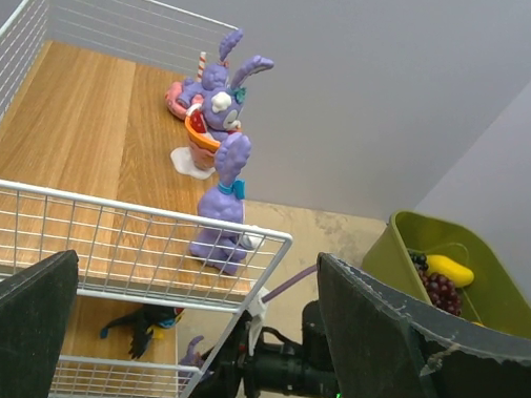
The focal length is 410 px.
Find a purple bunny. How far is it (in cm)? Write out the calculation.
Location: (222, 106)
Edges: (210, 134), (251, 58)
Apparent size = sqrt((251 - 210)^2 + (134 - 58)^2) = 86 px
Physical size: about 6.2 cm
Depth = focal length * physical size / apparent size = 410 * 6.2 / 86 = 29.6 cm
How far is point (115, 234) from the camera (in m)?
0.264
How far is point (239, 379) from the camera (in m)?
0.472
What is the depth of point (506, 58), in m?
0.843
